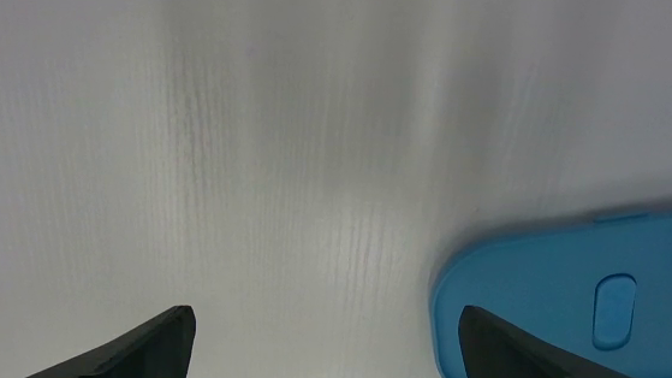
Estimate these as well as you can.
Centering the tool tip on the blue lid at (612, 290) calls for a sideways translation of 14.4 cm to the right.
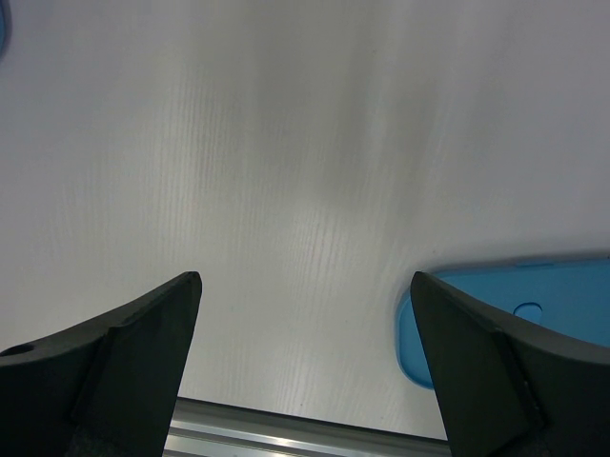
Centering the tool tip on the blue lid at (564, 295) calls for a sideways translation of 18.0 cm to the right.
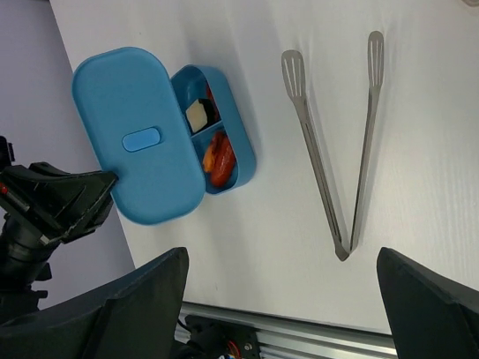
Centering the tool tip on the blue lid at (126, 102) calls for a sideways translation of 16.8 cm to the left.
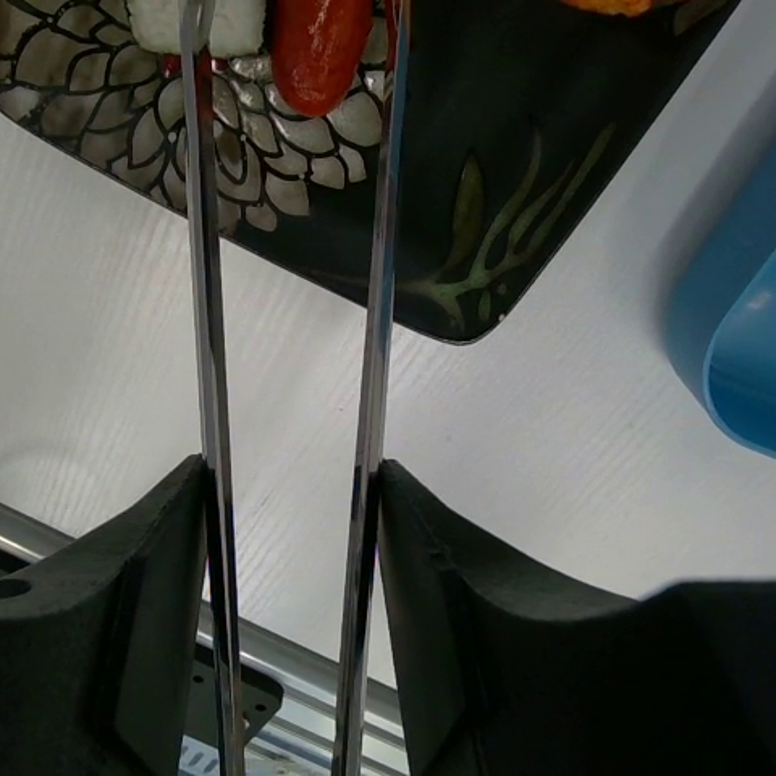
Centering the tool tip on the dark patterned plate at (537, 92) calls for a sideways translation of 7.3 cm to the right.
